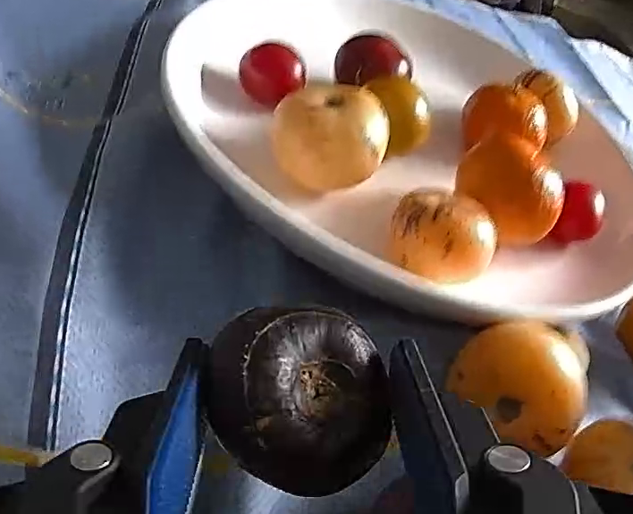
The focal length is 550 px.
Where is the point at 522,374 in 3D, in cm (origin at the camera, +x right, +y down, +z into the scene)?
(6.1, 3.5, 15.3)

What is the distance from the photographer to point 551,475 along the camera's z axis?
76 mm

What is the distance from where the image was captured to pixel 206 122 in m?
0.22

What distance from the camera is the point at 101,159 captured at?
0.21 meters

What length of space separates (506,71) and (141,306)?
0.923ft

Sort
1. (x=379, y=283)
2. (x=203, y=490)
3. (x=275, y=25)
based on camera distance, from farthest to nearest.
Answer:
1. (x=275, y=25)
2. (x=379, y=283)
3. (x=203, y=490)

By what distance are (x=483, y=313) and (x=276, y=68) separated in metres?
0.15

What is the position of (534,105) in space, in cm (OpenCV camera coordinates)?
(11.3, -7.7, 26.1)

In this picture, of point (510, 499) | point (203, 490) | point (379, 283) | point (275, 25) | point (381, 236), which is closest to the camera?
point (510, 499)

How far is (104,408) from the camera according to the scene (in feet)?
0.48

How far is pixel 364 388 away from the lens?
11.2 cm

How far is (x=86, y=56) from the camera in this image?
0.863ft

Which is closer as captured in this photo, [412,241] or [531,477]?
[531,477]

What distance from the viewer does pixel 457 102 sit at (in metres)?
0.32

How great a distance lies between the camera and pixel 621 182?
27.2cm

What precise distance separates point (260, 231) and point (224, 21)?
0.13m

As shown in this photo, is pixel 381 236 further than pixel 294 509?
Yes

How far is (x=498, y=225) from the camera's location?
0.21 m

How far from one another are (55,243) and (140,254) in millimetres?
31

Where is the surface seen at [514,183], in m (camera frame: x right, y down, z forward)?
(0.079, -0.028, 0.207)

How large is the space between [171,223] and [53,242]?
0.148 feet

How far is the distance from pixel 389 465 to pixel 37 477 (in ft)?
0.37

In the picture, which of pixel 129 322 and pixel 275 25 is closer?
pixel 129 322
